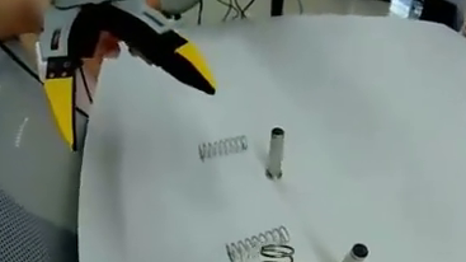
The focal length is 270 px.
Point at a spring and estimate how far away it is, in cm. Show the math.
Pixel: (241, 252)
Edges: (228, 255), (289, 235)
Size in pixels = √((289 − 228)² + (255 − 235)²) = 64 px
Real size ≈ 5.5 cm
Distance = focal length × real size / size in pixels = 270 × 5.5 / 64 = 23.2 cm
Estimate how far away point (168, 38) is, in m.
0.195
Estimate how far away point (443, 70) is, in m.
0.507
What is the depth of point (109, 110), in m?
0.338
